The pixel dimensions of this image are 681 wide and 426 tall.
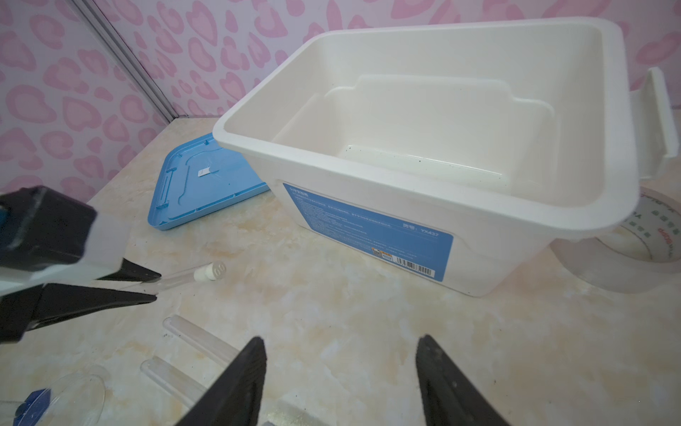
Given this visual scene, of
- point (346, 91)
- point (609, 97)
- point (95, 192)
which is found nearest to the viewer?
point (609, 97)

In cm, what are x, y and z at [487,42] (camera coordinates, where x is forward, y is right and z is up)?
(25.7, 16.0, 17.3)

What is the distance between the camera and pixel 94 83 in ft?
1.972

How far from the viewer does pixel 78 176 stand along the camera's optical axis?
1.959ft

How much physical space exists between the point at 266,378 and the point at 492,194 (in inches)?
10.90

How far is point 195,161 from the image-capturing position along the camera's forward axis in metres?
0.544

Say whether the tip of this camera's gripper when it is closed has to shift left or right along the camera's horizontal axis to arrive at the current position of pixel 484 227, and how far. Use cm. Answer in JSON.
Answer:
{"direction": "right", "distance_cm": 9.7}

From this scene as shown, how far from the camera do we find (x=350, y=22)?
43.1cm

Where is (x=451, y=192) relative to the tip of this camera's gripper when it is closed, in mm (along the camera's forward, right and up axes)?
(46, 67, 62)

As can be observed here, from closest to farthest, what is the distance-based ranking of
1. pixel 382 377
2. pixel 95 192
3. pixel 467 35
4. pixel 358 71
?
pixel 382 377
pixel 467 35
pixel 358 71
pixel 95 192

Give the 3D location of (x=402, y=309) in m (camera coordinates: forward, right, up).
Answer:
(0.274, 0.073, -0.103)

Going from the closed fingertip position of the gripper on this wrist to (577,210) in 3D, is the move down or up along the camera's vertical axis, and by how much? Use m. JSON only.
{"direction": "up", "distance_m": 0.052}

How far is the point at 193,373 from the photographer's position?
0.283m

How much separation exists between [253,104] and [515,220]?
0.899 feet

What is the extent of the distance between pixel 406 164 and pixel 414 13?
0.765 ft

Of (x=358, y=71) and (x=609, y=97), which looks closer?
(x=609, y=97)

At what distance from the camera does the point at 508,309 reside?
0.250 m

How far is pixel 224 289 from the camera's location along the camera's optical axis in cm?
34.0

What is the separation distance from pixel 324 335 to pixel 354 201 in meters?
0.158

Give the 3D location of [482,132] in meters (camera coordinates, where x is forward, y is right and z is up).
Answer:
(0.316, 0.190, 0.101)

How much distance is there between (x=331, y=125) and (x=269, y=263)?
235mm

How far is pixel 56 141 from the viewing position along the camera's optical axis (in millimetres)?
556

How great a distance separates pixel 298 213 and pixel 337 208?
9.5cm

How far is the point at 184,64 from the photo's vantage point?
612 mm

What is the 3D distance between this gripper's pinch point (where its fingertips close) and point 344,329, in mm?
195

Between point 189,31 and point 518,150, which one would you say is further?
point 189,31
